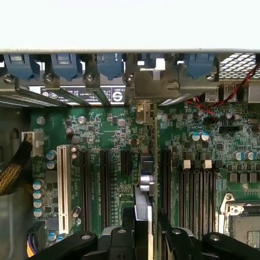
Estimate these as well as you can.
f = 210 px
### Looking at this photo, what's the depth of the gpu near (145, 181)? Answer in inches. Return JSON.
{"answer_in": 5.2}

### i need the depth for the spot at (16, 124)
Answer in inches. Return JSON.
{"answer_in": 7.9}

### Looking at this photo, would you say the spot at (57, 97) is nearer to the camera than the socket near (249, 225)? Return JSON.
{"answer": true}

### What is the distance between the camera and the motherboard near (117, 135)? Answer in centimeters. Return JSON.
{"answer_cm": 21.9}

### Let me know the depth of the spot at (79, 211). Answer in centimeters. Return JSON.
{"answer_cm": 21.6}

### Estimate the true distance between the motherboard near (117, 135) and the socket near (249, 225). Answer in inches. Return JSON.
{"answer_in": 6.6}

